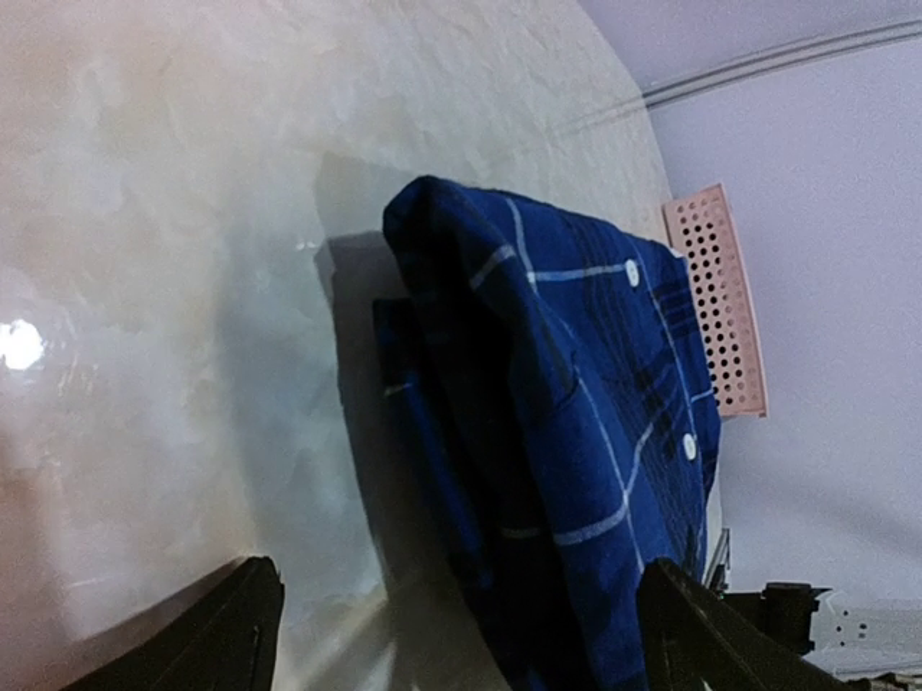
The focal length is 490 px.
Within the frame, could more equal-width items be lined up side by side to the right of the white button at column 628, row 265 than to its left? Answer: no
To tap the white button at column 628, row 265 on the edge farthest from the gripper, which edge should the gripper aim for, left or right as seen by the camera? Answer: right
